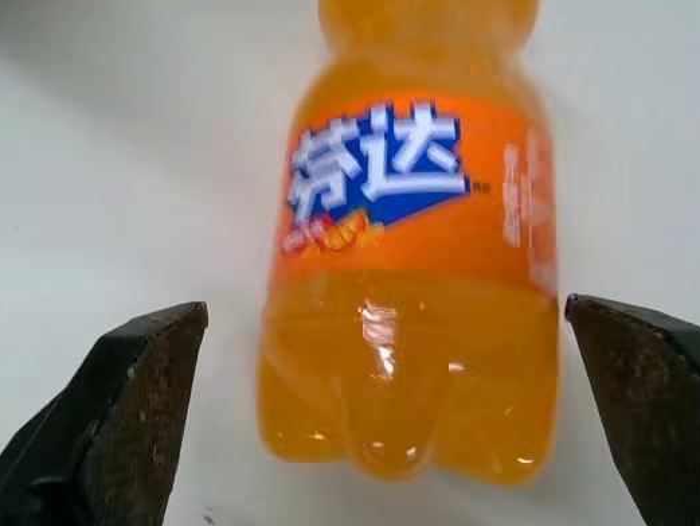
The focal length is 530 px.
distance from camera to the spot at pixel [480, 39]? Reply in plain English. -> 12.5 cm or so.
Could you estimate how far the spot at pixel [458, 287] is from the camera? Reply in plain English. -> Looks like 9.4 cm.
Distance, the spot at pixel [320, 256] to the spot at pixel [458, 287]? Reply in plain English. -> ~2.7 cm
